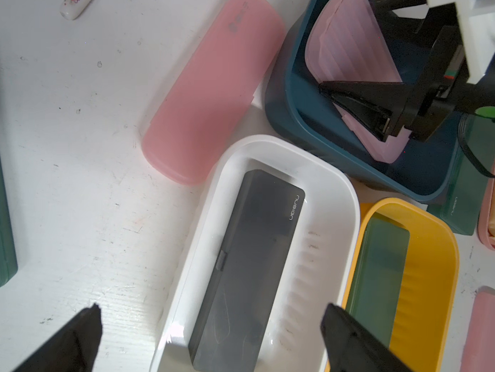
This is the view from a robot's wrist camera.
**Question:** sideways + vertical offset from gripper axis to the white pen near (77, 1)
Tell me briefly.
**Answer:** Shift 12.5 cm to the left and 12.6 cm up.

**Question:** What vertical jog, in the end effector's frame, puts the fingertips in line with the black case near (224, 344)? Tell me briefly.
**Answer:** Roughly 15.7 cm down.

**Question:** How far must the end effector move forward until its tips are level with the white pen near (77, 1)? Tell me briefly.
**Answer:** The white pen near (77, 1): 20.6 cm.

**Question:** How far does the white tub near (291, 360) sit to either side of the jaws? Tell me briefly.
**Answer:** For the white tub near (291, 360): 8.5 cm to the right.

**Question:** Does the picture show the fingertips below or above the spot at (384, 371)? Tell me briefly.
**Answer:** In the picture, the fingertips are above the spot at (384, 371).

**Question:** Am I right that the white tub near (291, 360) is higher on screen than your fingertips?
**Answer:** No.

